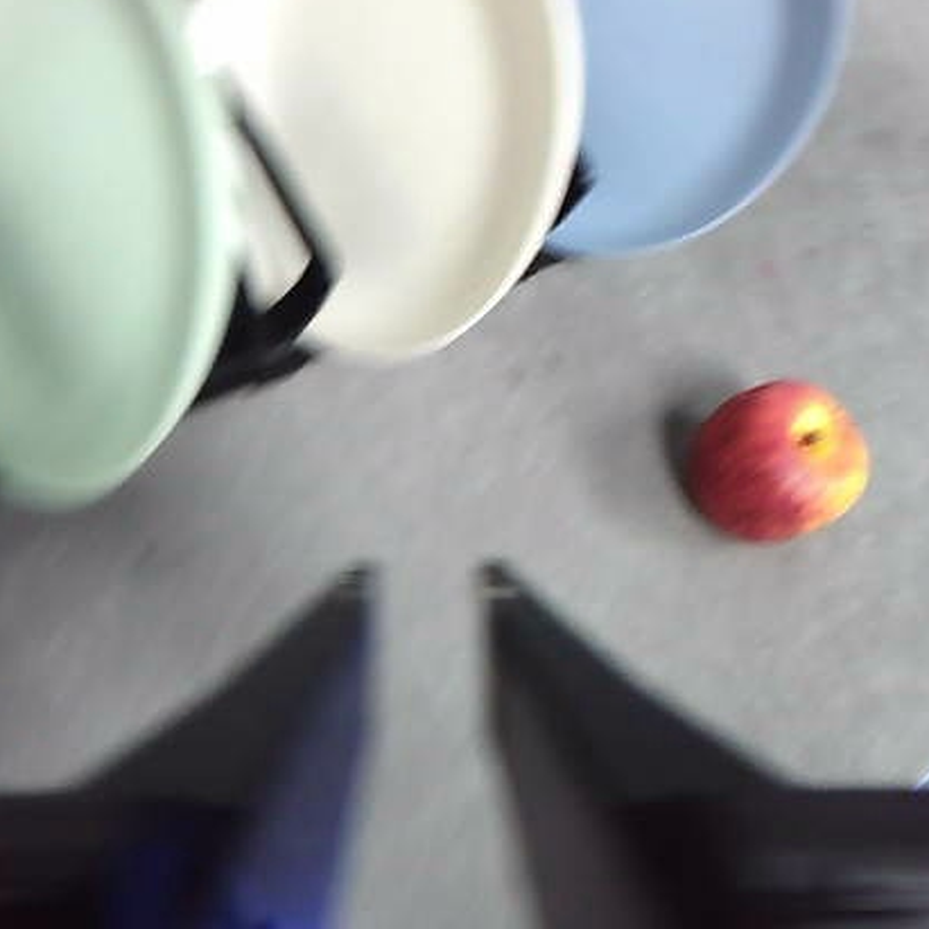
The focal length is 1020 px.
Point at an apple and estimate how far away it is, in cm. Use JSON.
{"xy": [780, 459], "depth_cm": 45.8}
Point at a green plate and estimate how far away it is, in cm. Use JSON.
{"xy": [50, 184], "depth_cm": 34.8}
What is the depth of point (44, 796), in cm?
5.8
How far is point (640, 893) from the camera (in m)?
0.067
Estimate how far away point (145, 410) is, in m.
0.318
